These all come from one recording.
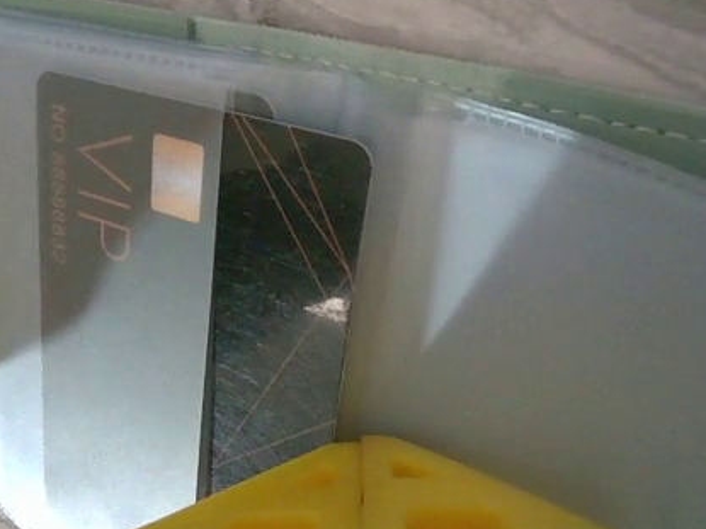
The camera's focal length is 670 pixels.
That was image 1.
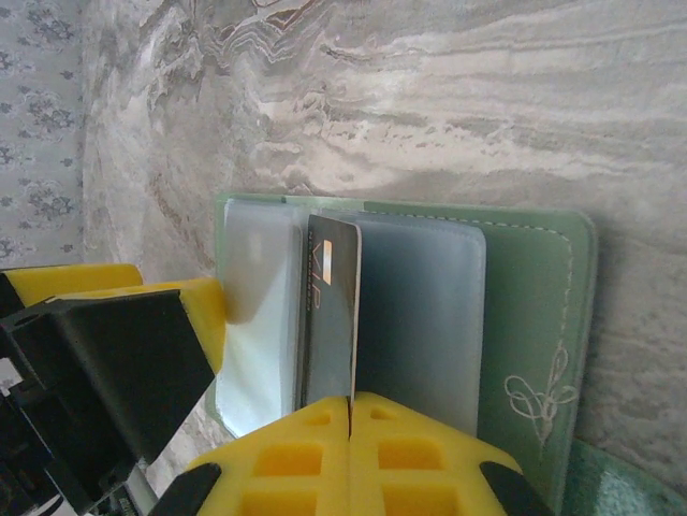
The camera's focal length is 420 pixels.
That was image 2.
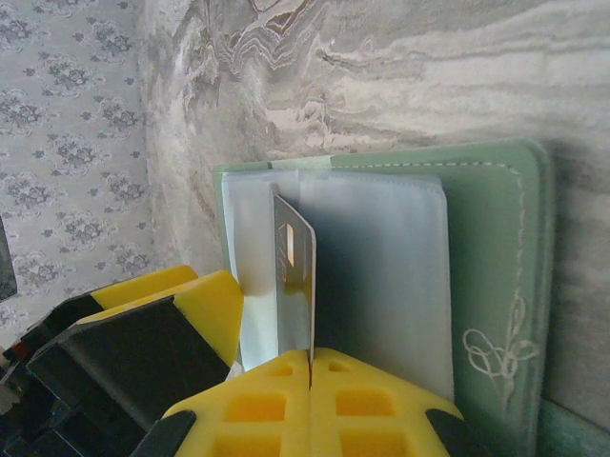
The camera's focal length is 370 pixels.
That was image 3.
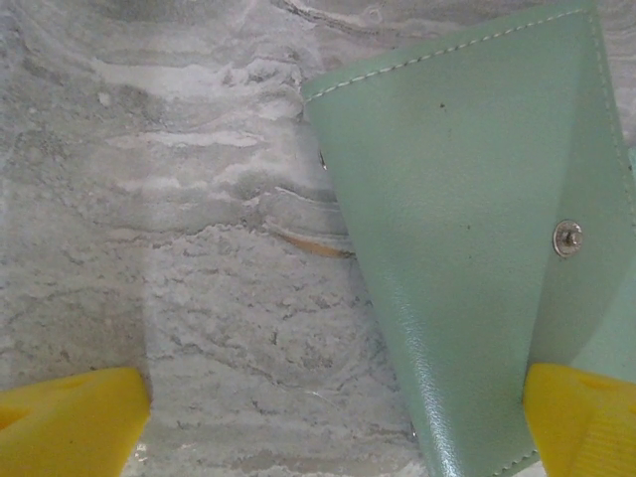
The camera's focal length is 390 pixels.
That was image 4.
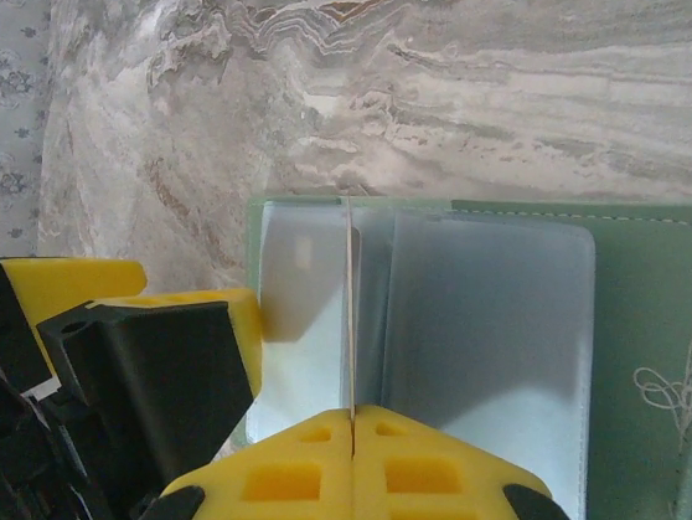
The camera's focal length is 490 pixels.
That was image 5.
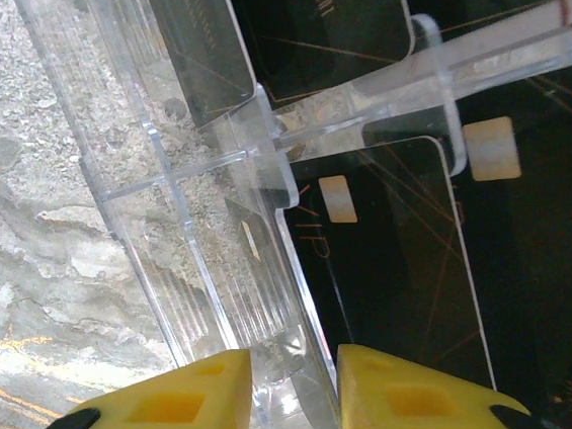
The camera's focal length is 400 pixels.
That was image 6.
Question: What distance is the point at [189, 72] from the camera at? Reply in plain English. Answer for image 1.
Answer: It's roughly 0.093 m from the lens.

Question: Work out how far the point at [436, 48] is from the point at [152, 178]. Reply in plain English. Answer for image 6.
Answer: Looks like 0.111 m.

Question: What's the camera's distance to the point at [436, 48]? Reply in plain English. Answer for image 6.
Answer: Roughly 0.068 m from the viewpoint.

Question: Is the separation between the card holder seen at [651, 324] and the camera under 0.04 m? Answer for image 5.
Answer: No

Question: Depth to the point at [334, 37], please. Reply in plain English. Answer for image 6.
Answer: It's roughly 0.074 m from the lens.

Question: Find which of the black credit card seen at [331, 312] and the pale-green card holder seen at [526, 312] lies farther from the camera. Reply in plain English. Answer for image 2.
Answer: That's the black credit card.

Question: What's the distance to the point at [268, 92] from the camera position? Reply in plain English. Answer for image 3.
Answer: The depth is 0.146 m.

